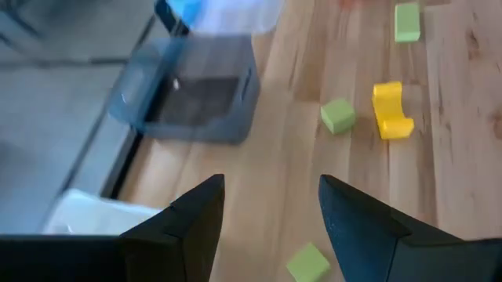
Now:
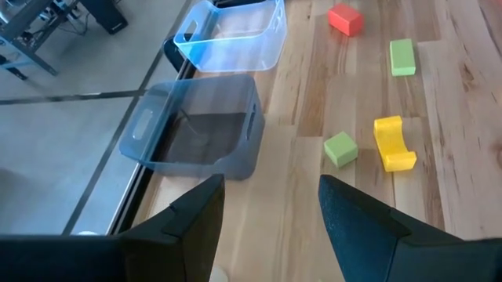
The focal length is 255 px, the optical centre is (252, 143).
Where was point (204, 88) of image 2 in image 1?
[197, 51]
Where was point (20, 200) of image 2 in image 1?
[11, 167]
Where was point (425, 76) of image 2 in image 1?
[429, 43]
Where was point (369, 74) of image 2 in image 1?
[371, 39]
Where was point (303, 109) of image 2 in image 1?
[300, 74]
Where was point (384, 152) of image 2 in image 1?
[381, 119]
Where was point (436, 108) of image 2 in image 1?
[438, 76]
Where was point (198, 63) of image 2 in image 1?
[191, 24]
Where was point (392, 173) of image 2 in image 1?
[388, 140]
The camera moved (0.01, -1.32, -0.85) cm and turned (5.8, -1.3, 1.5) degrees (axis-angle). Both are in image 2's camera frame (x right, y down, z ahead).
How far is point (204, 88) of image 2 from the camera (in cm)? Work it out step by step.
Same point in image 1: (197, 51)
Lens distortion: small
Without the rotation = (197, 51) rotated by (-5.8, 1.3, -1.5) degrees = (203, 81)
Disparity in y = 81 - 88 = -7 px, too small to triangulate
Estimated depth ≈ 41.1 cm
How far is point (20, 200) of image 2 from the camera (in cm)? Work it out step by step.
Same point in image 1: (11, 167)
Lens distortion: small
Without the rotation = (11, 167) rotated by (-5.8, 1.3, -1.5) degrees = (19, 199)
Disparity in x = 19 - 20 = -1 px, too small to triangulate
Estimated depth ≈ 207.6 cm
